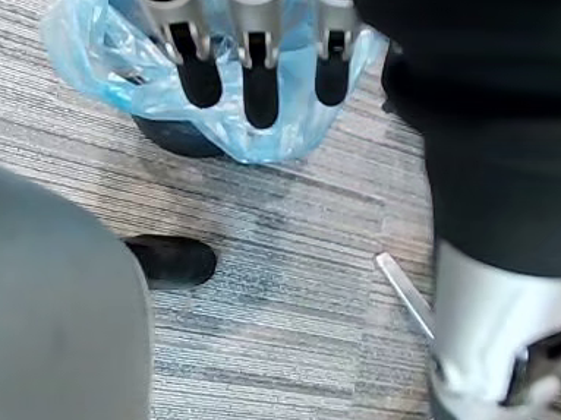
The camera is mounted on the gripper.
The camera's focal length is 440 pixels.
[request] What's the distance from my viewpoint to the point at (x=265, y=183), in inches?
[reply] Roughly 24.7 in.
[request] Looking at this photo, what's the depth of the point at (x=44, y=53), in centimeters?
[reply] The point at (x=44, y=53) sits about 56.2 cm away.
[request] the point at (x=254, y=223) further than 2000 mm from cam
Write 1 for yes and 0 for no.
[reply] 0
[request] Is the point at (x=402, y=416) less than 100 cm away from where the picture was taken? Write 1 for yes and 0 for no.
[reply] 1
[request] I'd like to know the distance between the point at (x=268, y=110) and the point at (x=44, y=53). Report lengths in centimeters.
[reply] I get 50.9 cm.
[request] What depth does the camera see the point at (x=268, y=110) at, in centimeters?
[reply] Estimated at 16.9 cm.
